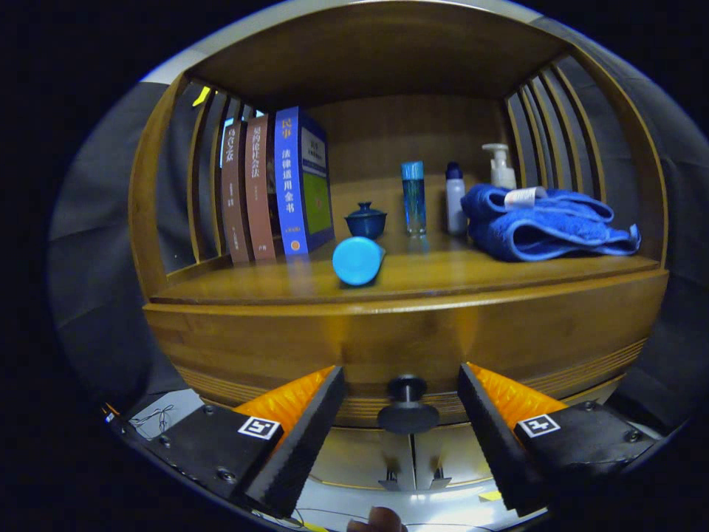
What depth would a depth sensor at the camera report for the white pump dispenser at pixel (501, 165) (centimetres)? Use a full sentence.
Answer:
The distance from the camera to the white pump dispenser at pixel (501, 165) is 32.0 cm.
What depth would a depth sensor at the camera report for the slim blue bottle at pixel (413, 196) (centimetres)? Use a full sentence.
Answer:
The distance from the camera to the slim blue bottle at pixel (413, 196) is 36.0 cm.
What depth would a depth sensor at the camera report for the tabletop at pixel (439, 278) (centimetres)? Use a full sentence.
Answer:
The distance from the camera to the tabletop at pixel (439, 278) is 15.4 cm.
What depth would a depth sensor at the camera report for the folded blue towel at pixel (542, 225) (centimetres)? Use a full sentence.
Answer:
The distance from the camera to the folded blue towel at pixel (542, 225) is 15.0 cm.
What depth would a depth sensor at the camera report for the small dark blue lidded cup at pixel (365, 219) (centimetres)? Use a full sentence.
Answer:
The distance from the camera to the small dark blue lidded cup at pixel (365, 219) is 36.6 cm.
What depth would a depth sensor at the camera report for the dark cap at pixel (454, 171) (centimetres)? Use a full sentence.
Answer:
The distance from the camera to the dark cap at pixel (454, 171) is 33.7 cm.
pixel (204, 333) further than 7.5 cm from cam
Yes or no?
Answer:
yes
